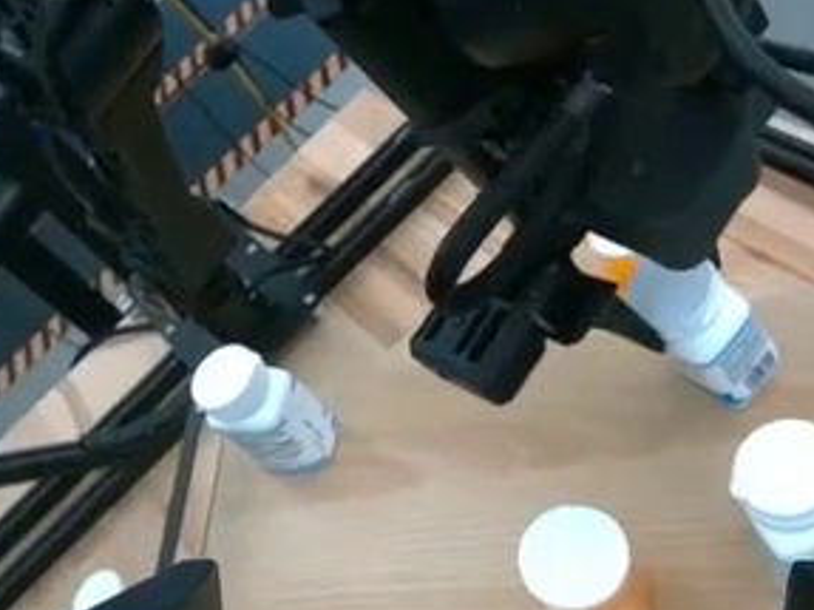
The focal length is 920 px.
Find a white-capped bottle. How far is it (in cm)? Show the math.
Pixel: (690, 302)
Edges: (656, 329), (722, 275)
Size in the image = √((722 − 656)² + (329 − 275)²) = 85 px
Actual size ≈ 3.6 cm
Depth = focal length × actual size / size in the image = 920 × 3.6 / 85 = 39.0 cm
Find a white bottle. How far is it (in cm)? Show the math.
Pixel: (259, 407)
Edges: (201, 363), (329, 461)
Size in the image = √((329 − 201)² + (461 − 363)²) = 161 px
Actual size ≈ 9.3 cm
Depth = focal length × actual size / size in the image = 920 × 9.3 / 161 = 53.1 cm
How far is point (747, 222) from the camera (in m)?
0.674
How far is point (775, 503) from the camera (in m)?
0.340
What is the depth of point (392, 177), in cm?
84.7
